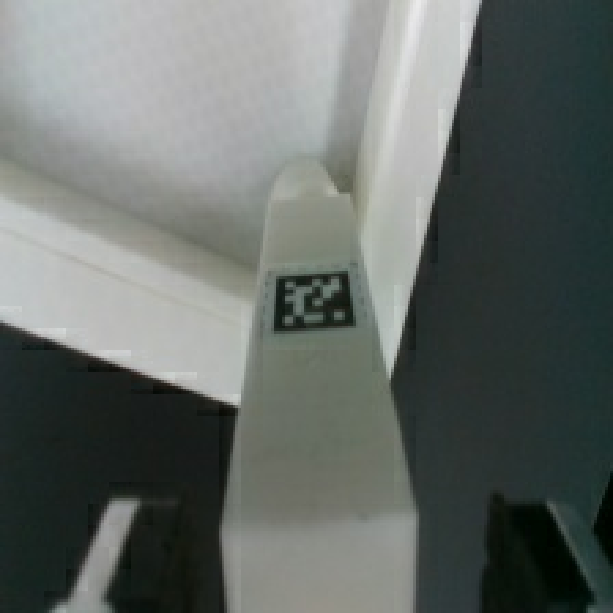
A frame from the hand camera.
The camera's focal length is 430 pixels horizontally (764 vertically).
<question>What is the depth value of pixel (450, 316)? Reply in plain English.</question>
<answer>Pixel (450, 316) lies at roughly 8.7 inches from the camera.</answer>
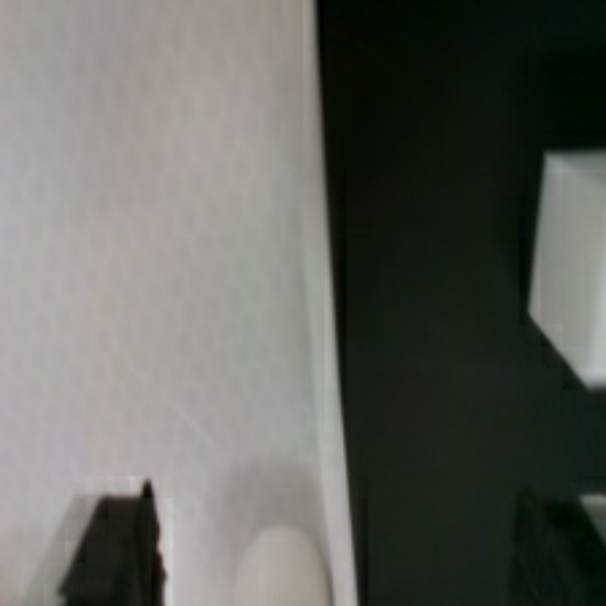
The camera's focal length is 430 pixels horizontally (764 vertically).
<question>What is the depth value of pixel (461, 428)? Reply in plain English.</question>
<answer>Pixel (461, 428) lies at roughly 6.0 inches from the camera.</answer>
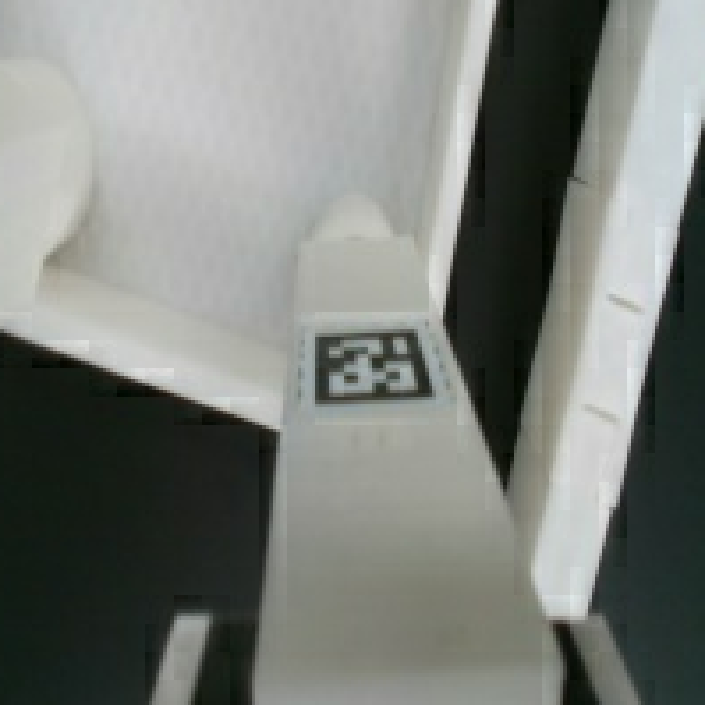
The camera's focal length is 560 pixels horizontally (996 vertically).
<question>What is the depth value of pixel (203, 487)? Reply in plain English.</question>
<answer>Pixel (203, 487) lies at roughly 8.0 inches from the camera.</answer>
